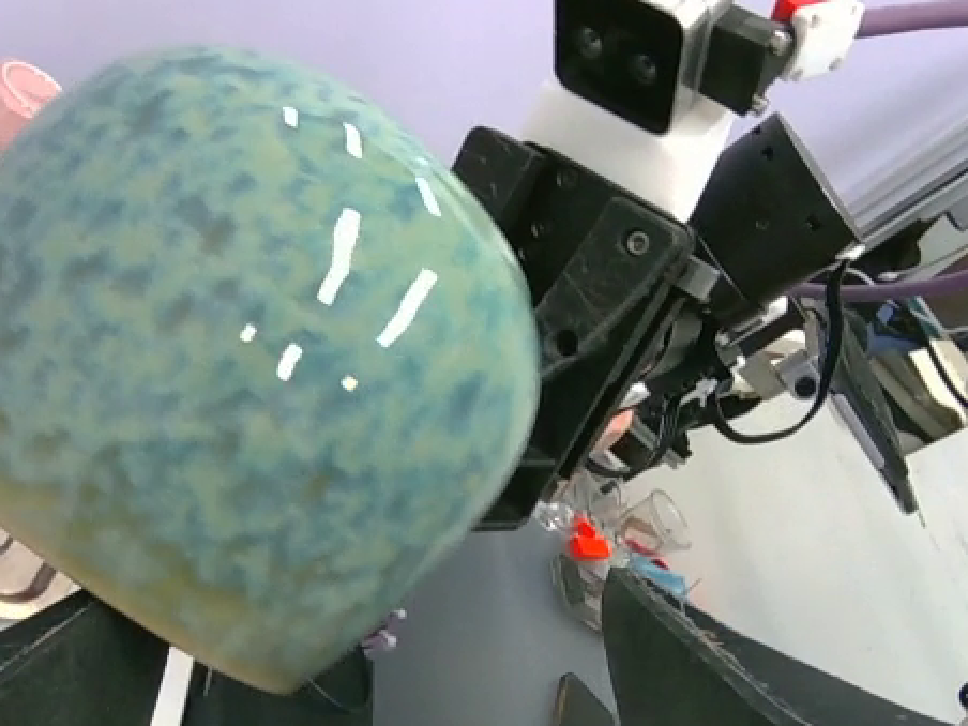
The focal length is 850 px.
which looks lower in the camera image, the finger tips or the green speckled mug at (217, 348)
the finger tips
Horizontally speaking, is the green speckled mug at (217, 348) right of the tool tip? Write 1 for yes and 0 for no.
0
